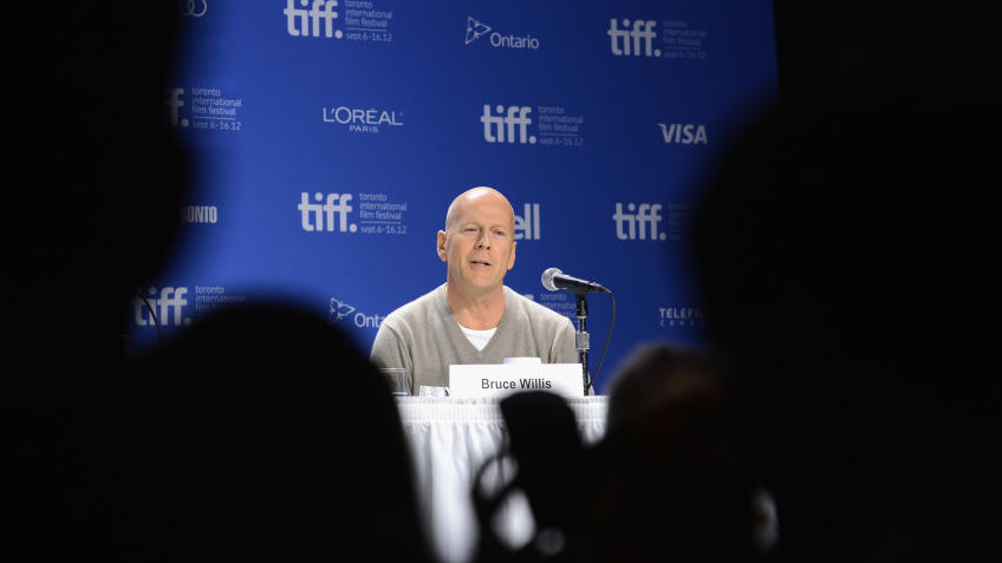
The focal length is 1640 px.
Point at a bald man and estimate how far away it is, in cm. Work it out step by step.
Location: (473, 302)
Endpoints: (418, 392), (511, 205)
Size in the image = √((511 − 418)² + (392 − 205)²) = 209 px
Real size ≈ 53.3 cm
Depth = focal length × real size / size in the image = 1640 × 53.3 / 209 = 418.2 cm
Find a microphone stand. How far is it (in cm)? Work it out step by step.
Location: (583, 336)
Endpoints: (579, 293), (586, 394)
Size in the image = √((586 − 579)² + (394 − 293)²) = 101 px
Real size ≈ 23.0 cm
Depth = focal length × real size / size in the image = 1640 × 23.0 / 101 = 373.5 cm
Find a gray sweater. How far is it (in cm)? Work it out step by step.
Location: (447, 342)
Endpoints: (371, 347), (574, 331)
Size in the image = √((574 − 371)² + (347 − 331)²) = 204 px
Real size ≈ 51.6 cm
Depth = focal length × real size / size in the image = 1640 × 51.6 / 204 = 414.8 cm
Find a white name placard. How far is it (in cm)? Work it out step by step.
Location: (514, 379)
Endpoints: (449, 380), (583, 378)
Size in the image = √((583 − 449)² + (380 − 378)²) = 134 px
Real size ≈ 27.2 cm
Depth = focal length × real size / size in the image = 1640 × 27.2 / 134 = 332.9 cm
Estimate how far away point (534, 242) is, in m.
4.736
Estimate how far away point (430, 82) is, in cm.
475.8
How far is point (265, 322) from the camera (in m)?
1.568
